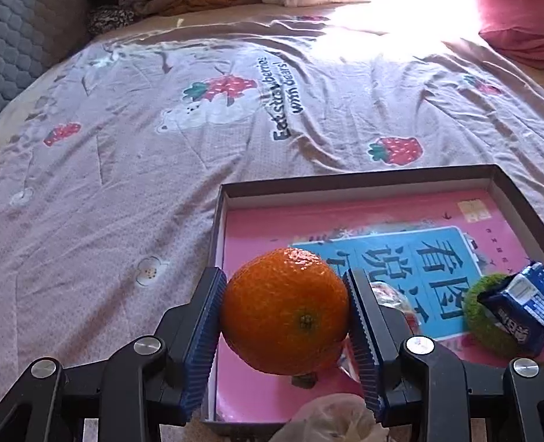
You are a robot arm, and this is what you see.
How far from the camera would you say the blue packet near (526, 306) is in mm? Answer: ~200 millimetres.
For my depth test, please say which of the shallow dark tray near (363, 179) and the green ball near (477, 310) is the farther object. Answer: The shallow dark tray.
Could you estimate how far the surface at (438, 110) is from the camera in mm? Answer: ~466 millimetres.
